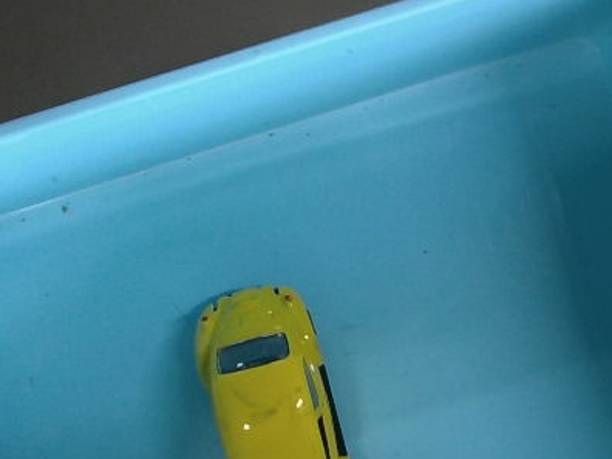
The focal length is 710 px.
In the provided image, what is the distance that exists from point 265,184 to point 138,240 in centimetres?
5.9

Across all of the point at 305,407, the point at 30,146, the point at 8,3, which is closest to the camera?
the point at 30,146

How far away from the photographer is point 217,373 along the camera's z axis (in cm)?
27.3

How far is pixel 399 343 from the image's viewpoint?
0.31 meters

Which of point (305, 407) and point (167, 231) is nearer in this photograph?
point (305, 407)

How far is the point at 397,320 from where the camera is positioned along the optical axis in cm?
30.8

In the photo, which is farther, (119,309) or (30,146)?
(119,309)

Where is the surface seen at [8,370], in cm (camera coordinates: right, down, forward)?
(-12.6, 6.0, 30.9)

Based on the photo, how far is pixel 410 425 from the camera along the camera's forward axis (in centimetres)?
31.0

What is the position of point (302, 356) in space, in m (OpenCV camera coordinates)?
(-0.001, 0.049, 0.274)

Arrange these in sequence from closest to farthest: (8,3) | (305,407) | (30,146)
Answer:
(30,146) < (305,407) < (8,3)

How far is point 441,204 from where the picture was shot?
0.31 meters

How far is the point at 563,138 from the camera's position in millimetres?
305

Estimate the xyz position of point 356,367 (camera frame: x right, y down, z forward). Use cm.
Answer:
(2.2, 6.0, 30.9)

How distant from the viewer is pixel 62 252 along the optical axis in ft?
1.01

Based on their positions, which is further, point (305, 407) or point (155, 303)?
point (155, 303)

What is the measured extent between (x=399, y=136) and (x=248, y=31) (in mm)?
78

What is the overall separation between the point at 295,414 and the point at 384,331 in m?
0.06

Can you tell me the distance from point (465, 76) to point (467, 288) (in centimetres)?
9.1

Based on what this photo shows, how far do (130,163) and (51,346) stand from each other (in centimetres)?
8.8

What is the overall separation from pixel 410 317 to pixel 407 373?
24 mm

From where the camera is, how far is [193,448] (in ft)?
1.02

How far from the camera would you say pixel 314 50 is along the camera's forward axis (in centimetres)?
20.2
